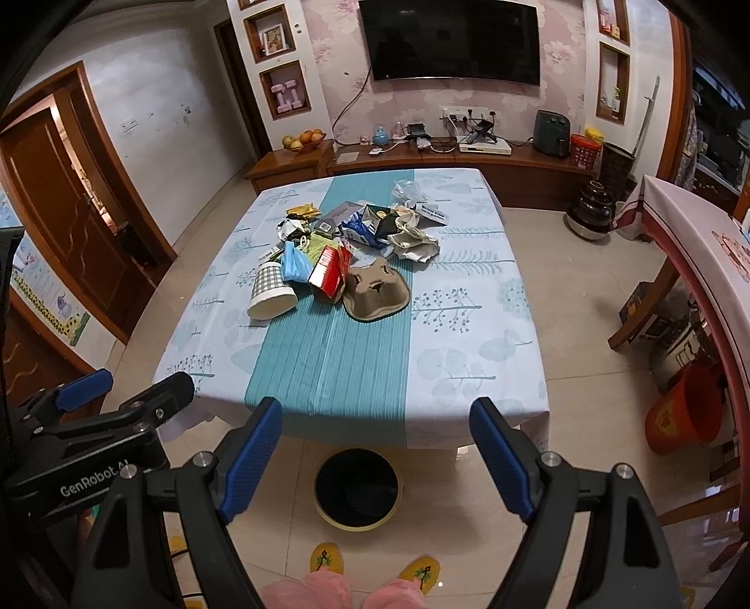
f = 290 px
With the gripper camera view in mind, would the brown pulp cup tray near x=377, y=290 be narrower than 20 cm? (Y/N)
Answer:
Y
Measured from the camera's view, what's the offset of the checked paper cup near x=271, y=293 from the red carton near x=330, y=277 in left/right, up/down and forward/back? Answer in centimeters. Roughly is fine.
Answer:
10 to the left, 2 down, 0 back
